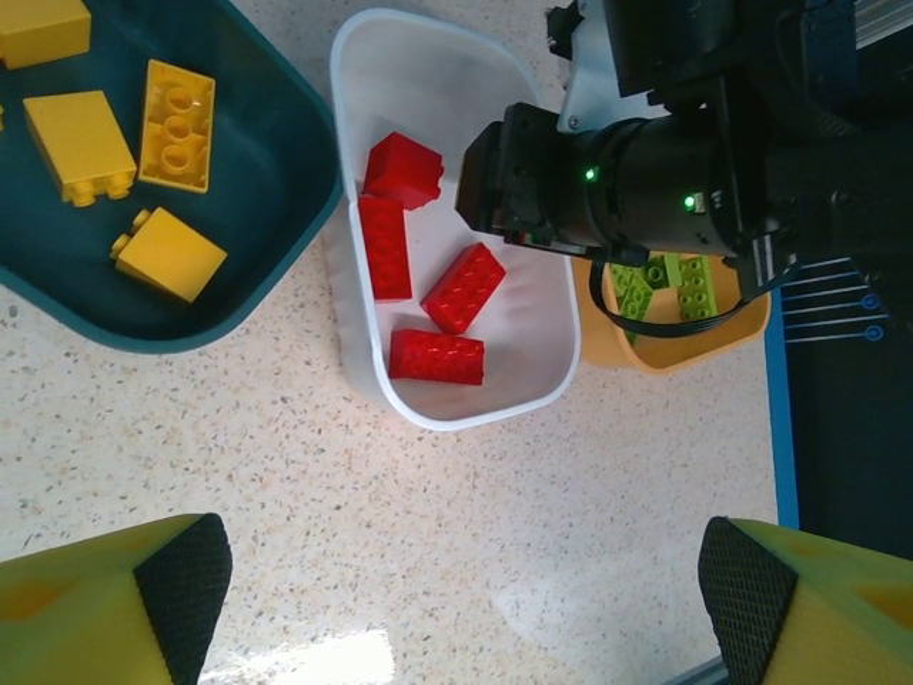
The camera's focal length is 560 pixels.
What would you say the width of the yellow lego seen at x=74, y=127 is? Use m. about 0.034 metres
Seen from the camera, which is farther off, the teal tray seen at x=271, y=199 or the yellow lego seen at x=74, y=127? the teal tray
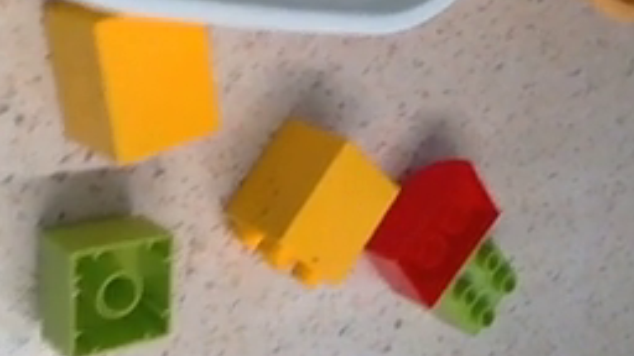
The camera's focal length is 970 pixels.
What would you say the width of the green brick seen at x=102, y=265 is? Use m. about 0.035 metres
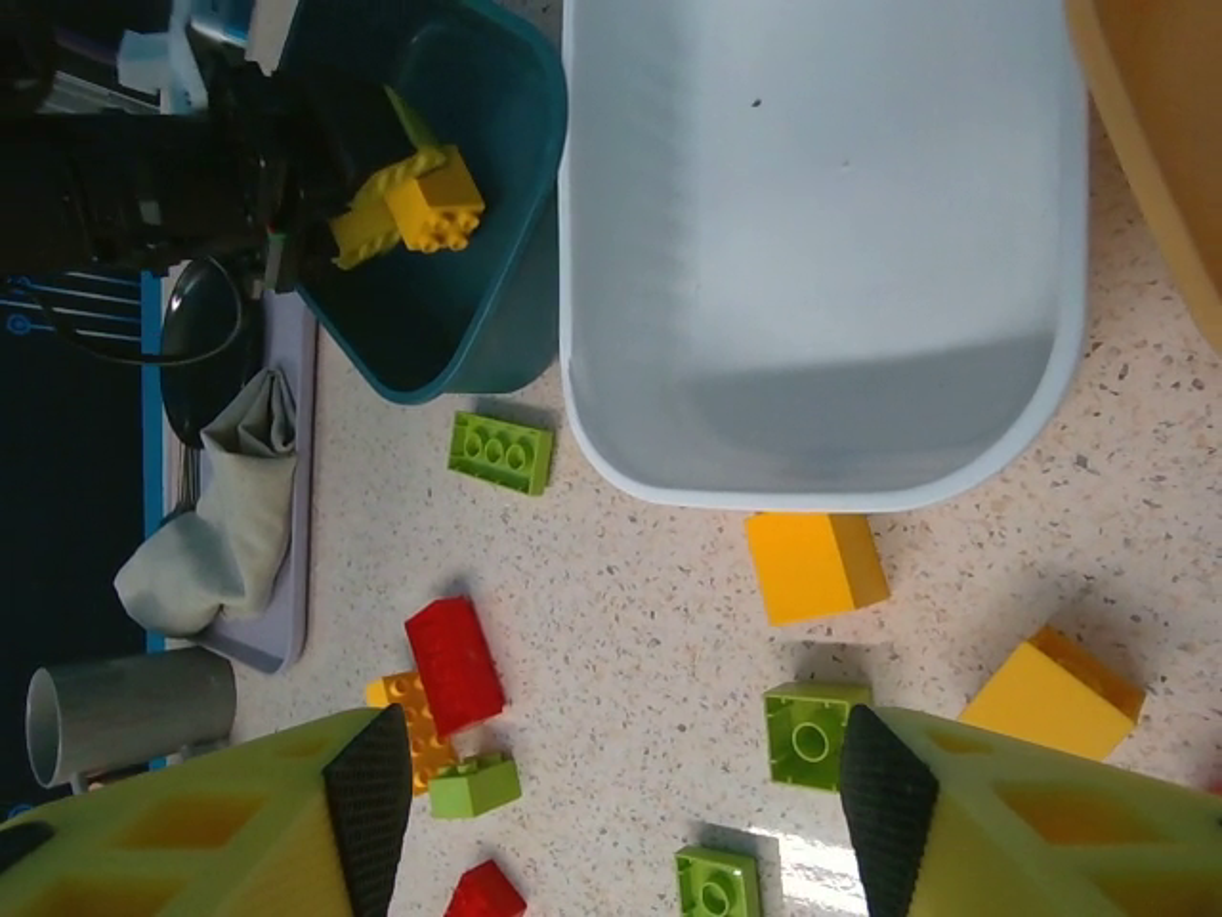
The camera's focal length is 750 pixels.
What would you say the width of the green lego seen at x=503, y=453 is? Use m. about 0.031 metres
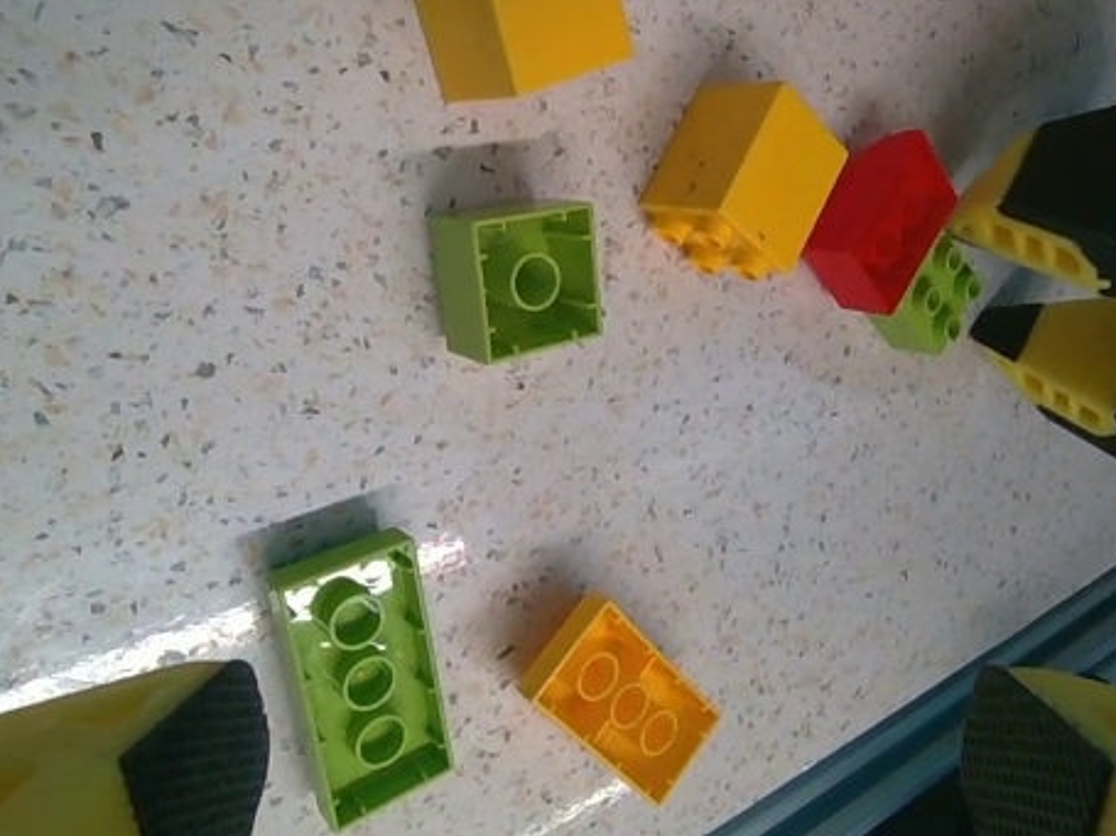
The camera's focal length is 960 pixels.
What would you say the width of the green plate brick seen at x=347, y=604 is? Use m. about 0.031 metres
